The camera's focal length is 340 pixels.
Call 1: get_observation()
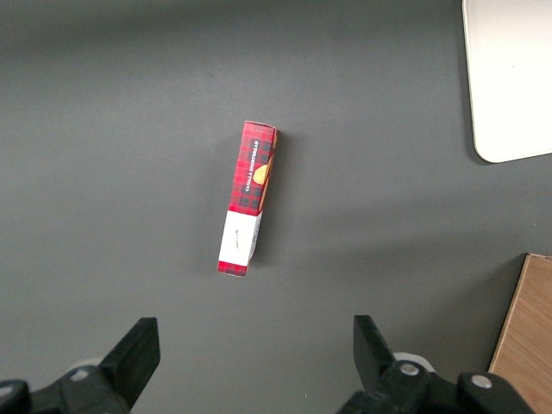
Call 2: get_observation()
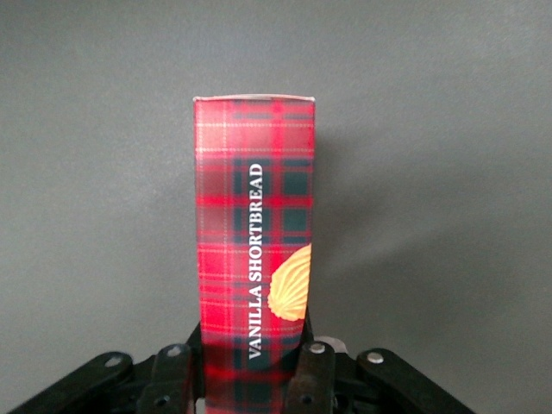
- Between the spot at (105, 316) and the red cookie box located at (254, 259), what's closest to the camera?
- The red cookie box located at (254, 259)
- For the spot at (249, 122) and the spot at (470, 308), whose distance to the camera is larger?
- The spot at (470, 308)
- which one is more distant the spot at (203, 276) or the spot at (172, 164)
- The spot at (172, 164)
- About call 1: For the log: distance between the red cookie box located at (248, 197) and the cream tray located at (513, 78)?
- 16.7 inches
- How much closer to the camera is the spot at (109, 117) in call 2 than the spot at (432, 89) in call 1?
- 11.5 inches
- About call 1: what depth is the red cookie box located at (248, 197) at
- 17.7 inches
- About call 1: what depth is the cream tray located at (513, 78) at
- 19.2 inches
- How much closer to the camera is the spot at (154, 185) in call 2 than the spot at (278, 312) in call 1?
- 14.7 inches
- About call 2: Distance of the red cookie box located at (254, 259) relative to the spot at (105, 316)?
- 6.4 inches
